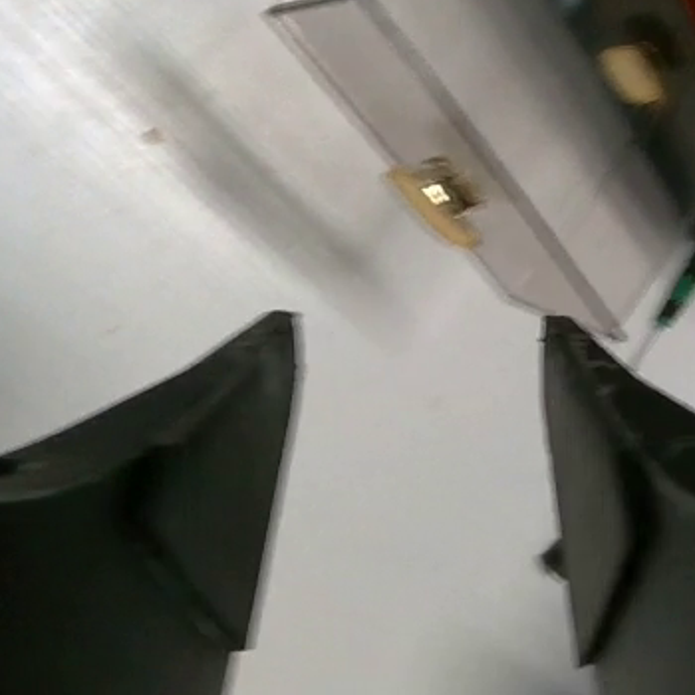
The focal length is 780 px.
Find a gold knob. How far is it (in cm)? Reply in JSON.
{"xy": [441, 195], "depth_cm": 25.5}
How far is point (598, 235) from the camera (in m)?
0.477
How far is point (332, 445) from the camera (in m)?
0.382
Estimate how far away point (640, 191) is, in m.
0.494
